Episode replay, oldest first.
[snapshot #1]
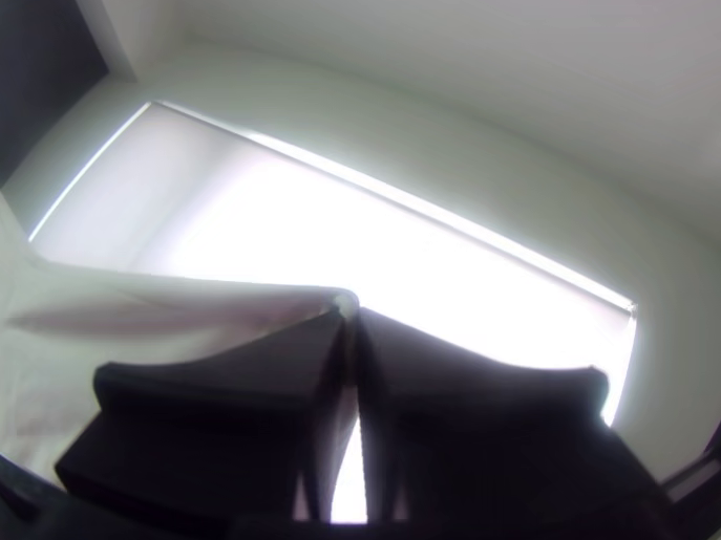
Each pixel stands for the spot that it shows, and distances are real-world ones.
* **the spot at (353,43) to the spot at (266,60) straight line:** 16.3 inches.
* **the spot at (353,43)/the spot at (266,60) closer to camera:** The spot at (353,43).
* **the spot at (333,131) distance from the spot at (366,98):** 7.5 inches.
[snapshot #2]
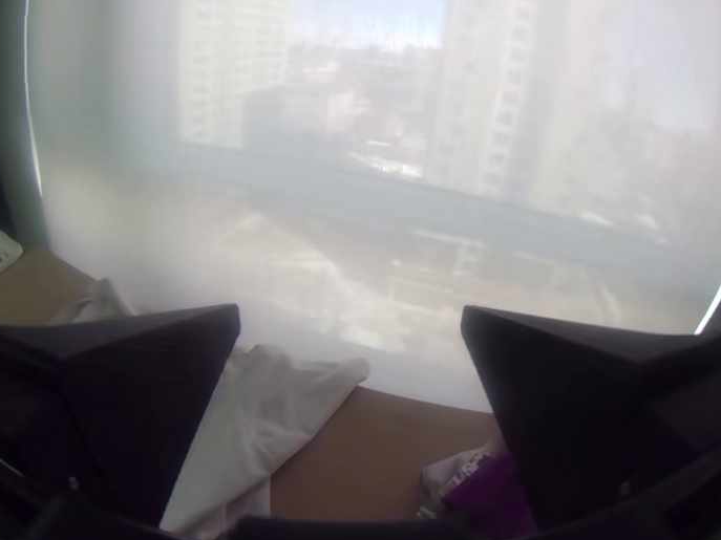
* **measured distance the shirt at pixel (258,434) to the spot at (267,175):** 16.6 inches.
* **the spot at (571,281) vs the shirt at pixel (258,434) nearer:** The shirt at pixel (258,434).
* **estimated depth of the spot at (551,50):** 14.7 inches.
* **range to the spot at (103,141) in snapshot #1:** 43.8 inches.
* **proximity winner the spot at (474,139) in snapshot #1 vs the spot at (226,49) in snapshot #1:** The spot at (474,139) in snapshot #1.
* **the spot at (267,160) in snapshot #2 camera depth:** 23.1 inches.
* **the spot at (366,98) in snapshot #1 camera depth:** 44.3 inches.
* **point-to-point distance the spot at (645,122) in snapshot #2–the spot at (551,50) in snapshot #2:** 7.2 inches.
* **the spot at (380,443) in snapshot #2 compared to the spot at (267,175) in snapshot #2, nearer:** The spot at (380,443) in snapshot #2.
